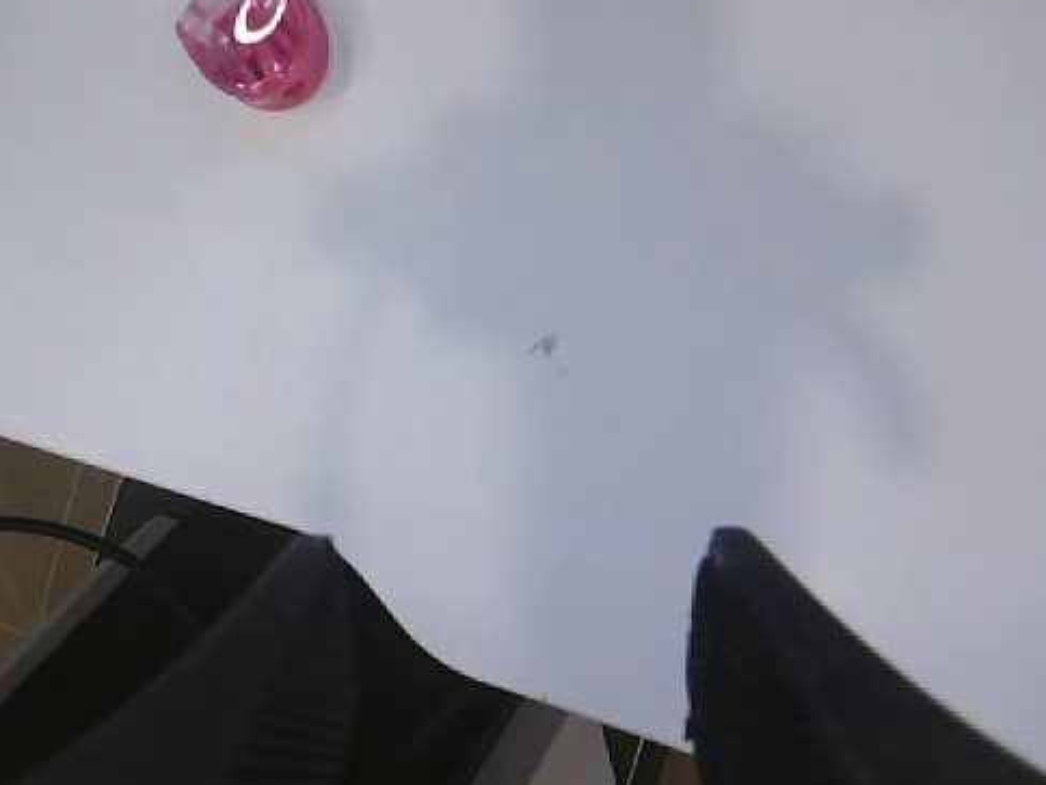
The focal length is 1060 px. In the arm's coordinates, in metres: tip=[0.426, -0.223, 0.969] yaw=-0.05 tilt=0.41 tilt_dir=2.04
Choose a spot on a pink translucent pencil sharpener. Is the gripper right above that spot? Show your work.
Pink translucent pencil sharpener: pixel (253, 33)
Going straight down, the gripper lands at: (635, 383)
Error right in the image ≈ -0.107 m
Error up in the image ≈ 0.099 m
Image right, in the arm's axes = (cos(yaw), sin(yaw)) = (cos(-0.05), sin(-0.05)) = (0.999, -0.050)
Image up, in the arm's axes = (-sin(yaw), cos(yaw)) = (0.050, 0.999)
Move = error right * image right + error up * image up = -0.107 * (0.999, -0.050) + 0.099 * (0.050, 0.999) = (-0.102, 0.104) m
Goal = tip + move = (0.426, -0.223) + (-0.102, 0.104) = (0.324, -0.119) m
Length of the move = sqrt((-0.102)^2 + 0.104^2) = 0.146 m
Lined up (within 0.02 m)? 0.146 >= 0.02, so no
